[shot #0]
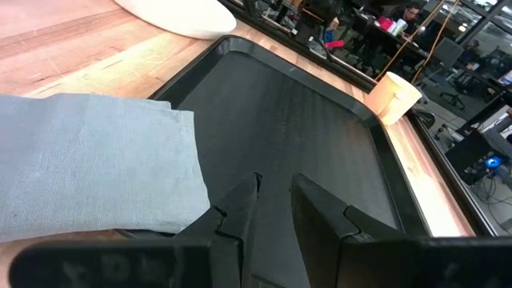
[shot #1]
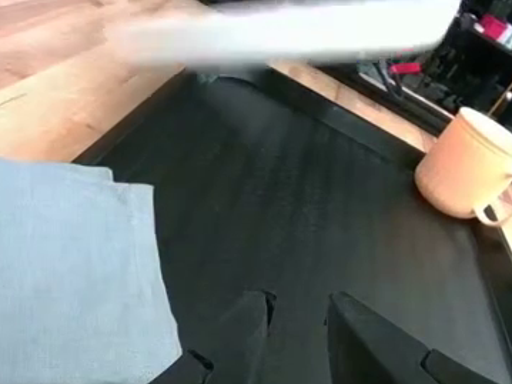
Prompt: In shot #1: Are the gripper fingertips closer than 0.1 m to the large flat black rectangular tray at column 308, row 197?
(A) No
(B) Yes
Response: (A) No

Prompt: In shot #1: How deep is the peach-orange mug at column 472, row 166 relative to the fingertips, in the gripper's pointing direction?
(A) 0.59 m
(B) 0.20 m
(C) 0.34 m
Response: (C) 0.34 m

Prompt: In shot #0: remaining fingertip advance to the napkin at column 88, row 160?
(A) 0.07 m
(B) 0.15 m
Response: (A) 0.07 m

